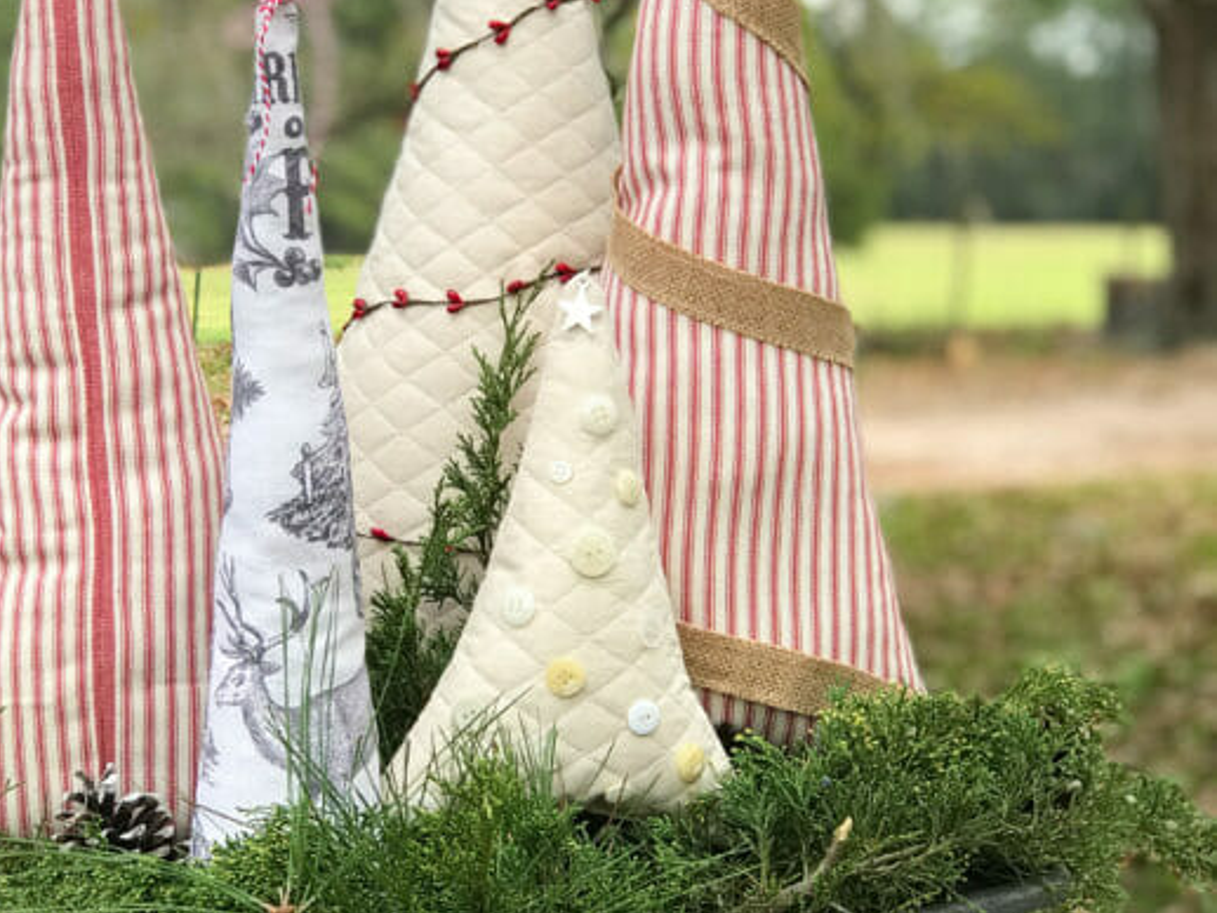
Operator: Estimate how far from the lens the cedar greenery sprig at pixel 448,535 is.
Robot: Estimated at 54.8 inches.
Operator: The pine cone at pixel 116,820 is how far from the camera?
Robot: Around 50.2 inches.
